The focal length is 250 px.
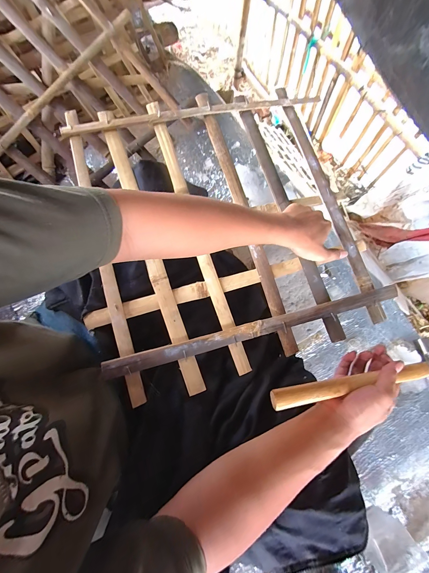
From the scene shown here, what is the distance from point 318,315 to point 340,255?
0.371 ft

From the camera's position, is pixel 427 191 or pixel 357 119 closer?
pixel 427 191

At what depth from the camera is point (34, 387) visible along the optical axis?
291 millimetres

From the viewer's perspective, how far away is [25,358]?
0.255 meters

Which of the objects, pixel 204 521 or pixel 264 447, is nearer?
pixel 204 521

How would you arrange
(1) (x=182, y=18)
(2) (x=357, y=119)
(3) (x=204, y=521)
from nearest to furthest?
1. (3) (x=204, y=521)
2. (2) (x=357, y=119)
3. (1) (x=182, y=18)

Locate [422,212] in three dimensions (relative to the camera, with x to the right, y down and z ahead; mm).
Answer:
(765, -272, 927)

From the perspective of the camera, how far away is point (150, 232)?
27.5cm

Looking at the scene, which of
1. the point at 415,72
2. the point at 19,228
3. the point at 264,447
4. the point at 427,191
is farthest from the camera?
the point at 427,191

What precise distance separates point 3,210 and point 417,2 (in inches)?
43.49

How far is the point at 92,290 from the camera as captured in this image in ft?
1.321

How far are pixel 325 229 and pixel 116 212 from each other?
0.335 meters

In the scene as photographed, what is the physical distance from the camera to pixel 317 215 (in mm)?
425

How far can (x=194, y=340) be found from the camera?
1.309 ft

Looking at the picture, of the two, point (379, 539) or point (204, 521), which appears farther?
point (379, 539)

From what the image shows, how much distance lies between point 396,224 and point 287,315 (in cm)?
95.3

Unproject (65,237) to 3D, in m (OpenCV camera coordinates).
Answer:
(-0.127, -0.042, 0.213)

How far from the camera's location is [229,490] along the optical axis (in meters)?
0.306

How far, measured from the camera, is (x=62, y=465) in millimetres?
262

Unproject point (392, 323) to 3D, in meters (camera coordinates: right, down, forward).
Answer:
(0.431, 0.090, 0.611)

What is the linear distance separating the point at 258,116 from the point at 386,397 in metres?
1.747

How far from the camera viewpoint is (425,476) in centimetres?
51.0

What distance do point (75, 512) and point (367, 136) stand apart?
1646 mm
